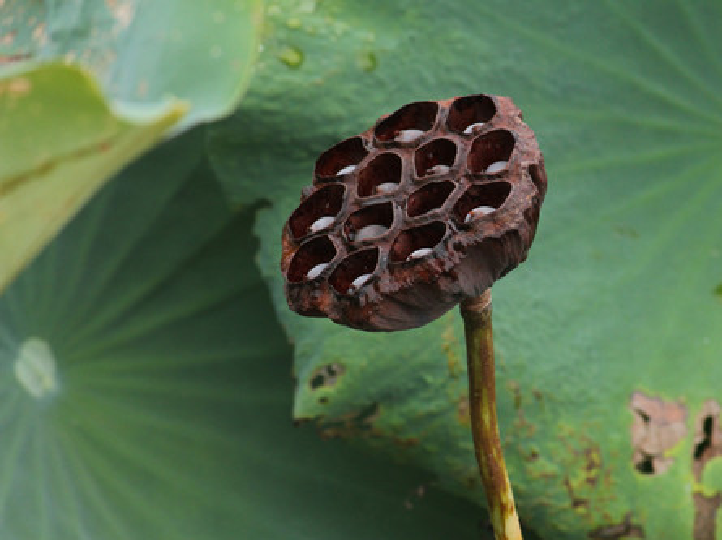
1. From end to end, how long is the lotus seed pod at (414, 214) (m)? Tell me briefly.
Around 0.095 metres long.
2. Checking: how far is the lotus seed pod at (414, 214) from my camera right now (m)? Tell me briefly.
Depth: 0.449 metres.
